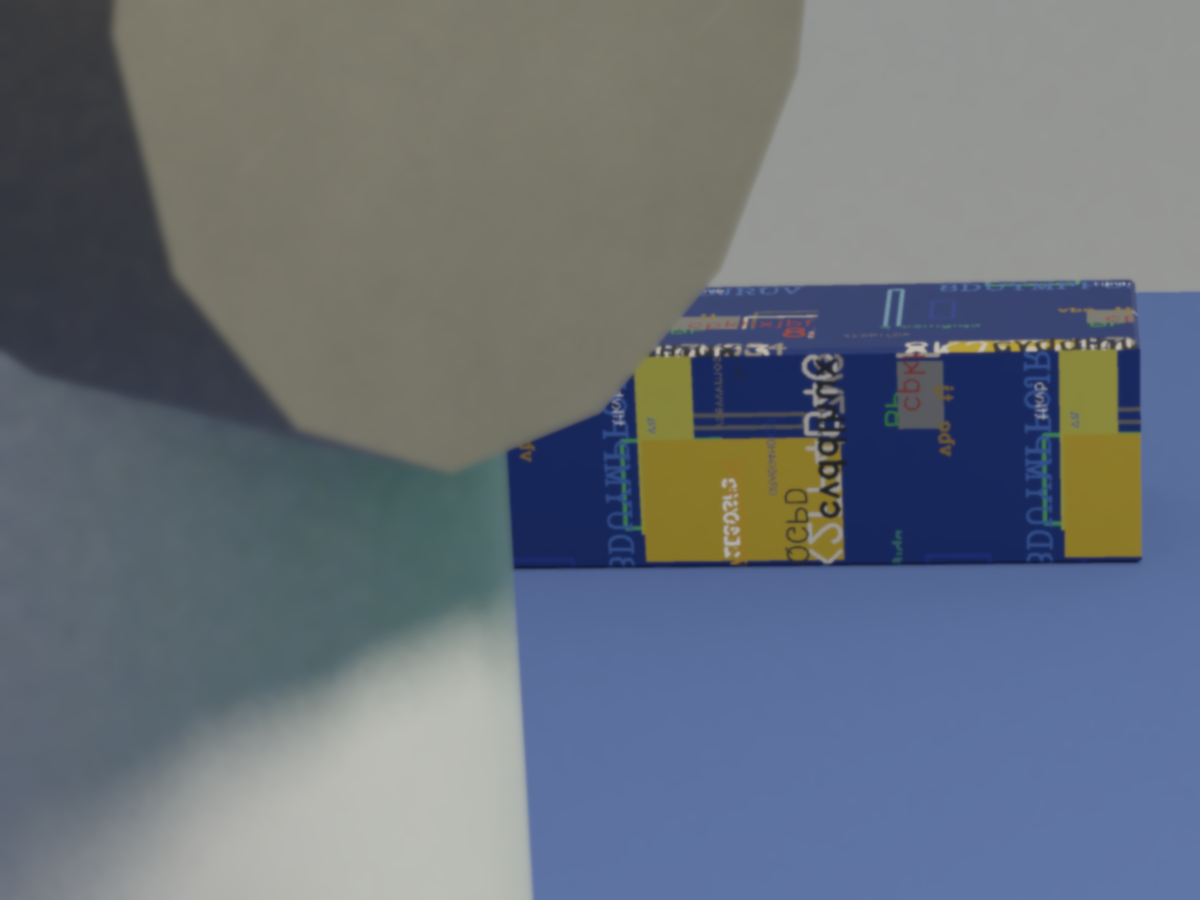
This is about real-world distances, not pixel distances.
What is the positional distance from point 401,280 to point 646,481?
0.331 metres

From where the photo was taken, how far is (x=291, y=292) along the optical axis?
31.8 cm

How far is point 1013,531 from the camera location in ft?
2.144

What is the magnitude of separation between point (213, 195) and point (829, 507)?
1.161 ft

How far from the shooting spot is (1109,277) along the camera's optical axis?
316.9 cm

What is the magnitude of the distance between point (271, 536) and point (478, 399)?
23 mm

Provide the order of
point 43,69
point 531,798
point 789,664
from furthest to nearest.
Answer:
point 789,664, point 531,798, point 43,69

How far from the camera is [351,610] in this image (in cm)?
35.2

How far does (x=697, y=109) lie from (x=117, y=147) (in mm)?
69

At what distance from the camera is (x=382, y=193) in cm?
32.4

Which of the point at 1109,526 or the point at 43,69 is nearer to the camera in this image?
the point at 43,69

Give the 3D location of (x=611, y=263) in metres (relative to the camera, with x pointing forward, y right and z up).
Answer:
(0.349, 0.001, 0.016)

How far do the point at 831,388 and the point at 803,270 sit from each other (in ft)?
8.492

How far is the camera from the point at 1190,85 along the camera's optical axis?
148.66 inches

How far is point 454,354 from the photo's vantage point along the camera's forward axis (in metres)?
0.335

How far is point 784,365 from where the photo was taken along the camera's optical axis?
649mm

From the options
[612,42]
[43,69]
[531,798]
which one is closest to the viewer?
[43,69]

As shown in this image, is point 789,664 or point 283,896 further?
point 789,664

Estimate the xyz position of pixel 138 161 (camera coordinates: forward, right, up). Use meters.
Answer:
(0.303, -0.034, 0.022)

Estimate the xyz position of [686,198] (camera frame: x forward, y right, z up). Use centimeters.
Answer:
(35.6, 0.8, 2.2)

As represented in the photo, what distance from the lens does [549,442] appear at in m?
0.657

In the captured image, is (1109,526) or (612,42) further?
(1109,526)

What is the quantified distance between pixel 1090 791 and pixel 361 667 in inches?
9.12
